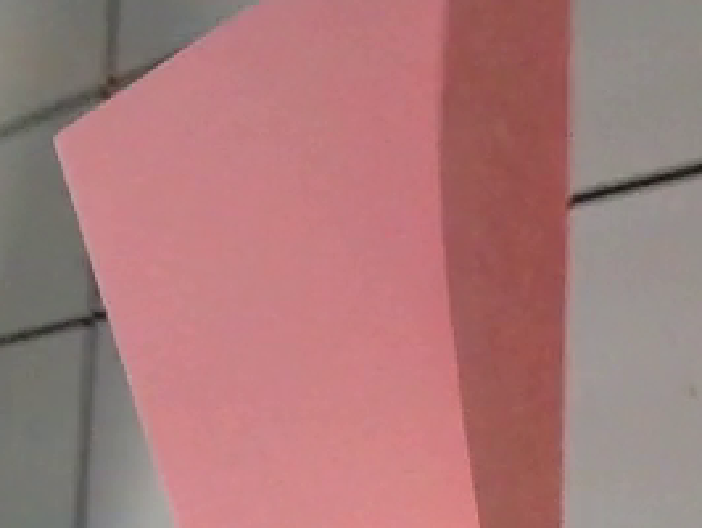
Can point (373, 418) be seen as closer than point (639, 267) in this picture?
Yes

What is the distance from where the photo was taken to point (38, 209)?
18.30 inches

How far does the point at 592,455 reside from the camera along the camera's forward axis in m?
0.272

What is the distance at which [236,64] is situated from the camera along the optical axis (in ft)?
0.414

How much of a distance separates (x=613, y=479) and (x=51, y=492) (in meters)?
0.239

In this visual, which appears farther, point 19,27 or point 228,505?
point 19,27

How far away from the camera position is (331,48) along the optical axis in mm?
118

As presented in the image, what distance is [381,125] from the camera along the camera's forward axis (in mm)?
115

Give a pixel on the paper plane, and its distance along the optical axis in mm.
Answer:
(378, 333), 121 mm

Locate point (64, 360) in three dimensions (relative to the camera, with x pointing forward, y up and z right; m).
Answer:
(0.430, -0.039, -0.113)

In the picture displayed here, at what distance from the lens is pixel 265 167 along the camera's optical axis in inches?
4.98

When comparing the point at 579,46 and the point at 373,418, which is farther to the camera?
the point at 579,46

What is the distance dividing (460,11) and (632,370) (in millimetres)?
183

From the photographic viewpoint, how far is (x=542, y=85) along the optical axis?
4.33 inches

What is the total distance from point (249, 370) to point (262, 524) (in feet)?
0.068

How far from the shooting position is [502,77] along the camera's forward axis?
109mm

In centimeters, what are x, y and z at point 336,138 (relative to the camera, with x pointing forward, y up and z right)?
(12.0, 1.4, -0.1)

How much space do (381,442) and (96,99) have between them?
36.2 cm
